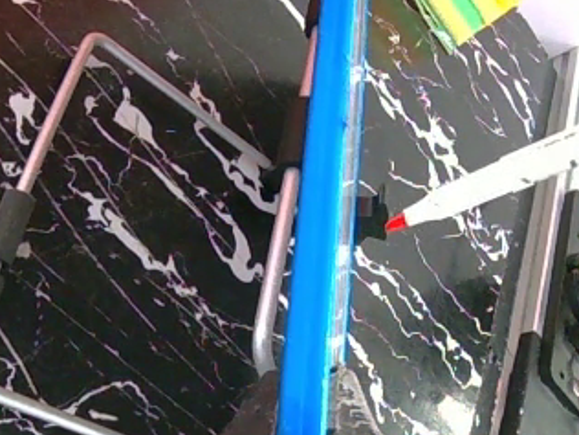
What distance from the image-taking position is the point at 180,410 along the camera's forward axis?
27.3 cm

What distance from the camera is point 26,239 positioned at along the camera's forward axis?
254 mm

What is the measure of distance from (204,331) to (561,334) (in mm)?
308

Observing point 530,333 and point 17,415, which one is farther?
point 530,333

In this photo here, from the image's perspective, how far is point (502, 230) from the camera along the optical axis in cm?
50.7

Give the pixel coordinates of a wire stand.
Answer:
(88, 217)

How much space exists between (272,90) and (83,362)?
0.182 meters

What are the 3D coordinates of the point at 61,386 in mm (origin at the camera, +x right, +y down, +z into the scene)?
(-79, 58, 243)

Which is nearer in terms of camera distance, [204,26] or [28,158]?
[28,158]

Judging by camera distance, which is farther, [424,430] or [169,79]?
[424,430]

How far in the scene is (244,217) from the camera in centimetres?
33.3

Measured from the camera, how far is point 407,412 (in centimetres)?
36.8

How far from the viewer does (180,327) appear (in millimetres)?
286

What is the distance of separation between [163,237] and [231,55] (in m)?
0.113

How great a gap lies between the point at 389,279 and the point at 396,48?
16.9 cm

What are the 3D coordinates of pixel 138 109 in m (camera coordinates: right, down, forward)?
(-0.064, -0.045, 0.310)

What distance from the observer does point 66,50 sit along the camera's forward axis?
0.295 m

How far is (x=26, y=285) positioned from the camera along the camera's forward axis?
0.812 feet
